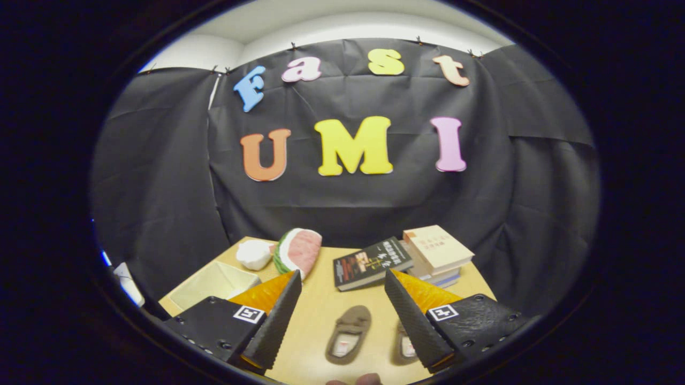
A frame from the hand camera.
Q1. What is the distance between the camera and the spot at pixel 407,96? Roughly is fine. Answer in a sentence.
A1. The depth is 67 centimeters.

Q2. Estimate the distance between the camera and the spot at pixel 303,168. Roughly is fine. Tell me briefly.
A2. Looks like 83 centimeters.

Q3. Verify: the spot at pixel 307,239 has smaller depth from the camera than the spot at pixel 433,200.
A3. yes

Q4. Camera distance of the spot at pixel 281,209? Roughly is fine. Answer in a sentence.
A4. It's about 89 centimeters away.

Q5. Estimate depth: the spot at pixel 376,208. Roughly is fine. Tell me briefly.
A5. Roughly 81 centimeters from the viewpoint.

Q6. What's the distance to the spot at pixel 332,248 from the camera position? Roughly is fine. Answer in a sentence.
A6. I'd say 78 centimeters.

